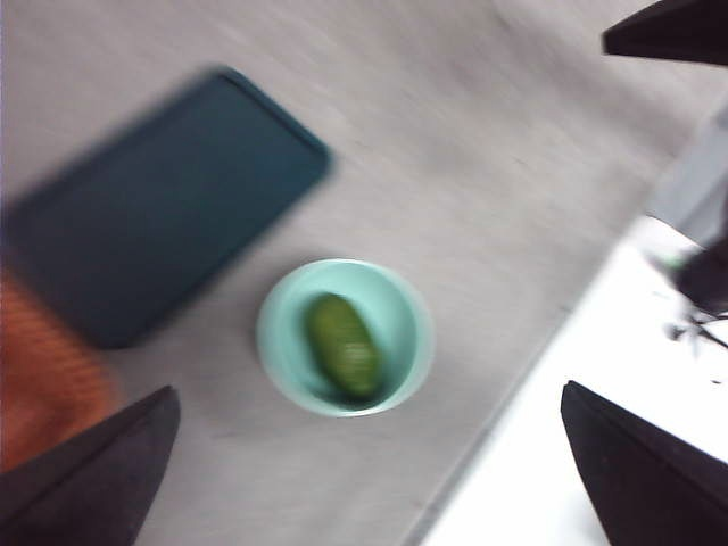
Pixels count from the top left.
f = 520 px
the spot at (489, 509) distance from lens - 40 cm
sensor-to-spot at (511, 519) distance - 40 cm
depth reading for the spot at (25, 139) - 47 cm
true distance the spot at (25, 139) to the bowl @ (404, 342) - 39 cm
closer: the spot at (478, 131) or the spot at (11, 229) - the spot at (11, 229)
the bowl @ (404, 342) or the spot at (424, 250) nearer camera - the bowl @ (404, 342)
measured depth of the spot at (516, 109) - 57 cm
